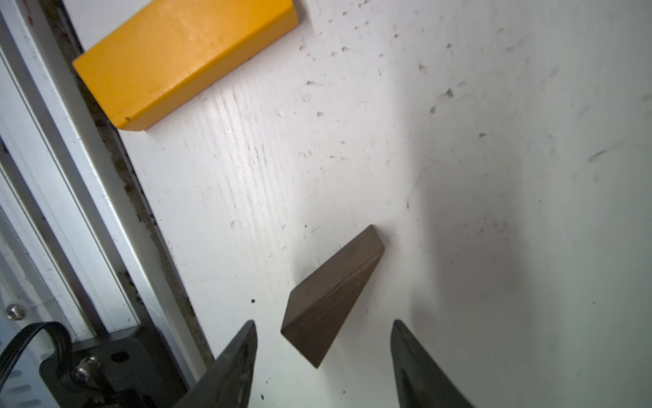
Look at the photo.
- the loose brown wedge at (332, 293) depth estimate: 10.0 cm.
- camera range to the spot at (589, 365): 14.0 cm.
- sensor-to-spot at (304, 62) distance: 10.6 cm.
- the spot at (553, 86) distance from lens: 10.7 cm.
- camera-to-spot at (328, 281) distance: 10.8 cm.
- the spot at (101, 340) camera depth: 12.8 cm.
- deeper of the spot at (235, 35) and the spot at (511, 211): The spot at (511, 211).
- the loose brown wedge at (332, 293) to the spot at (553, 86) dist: 13.6 cm.
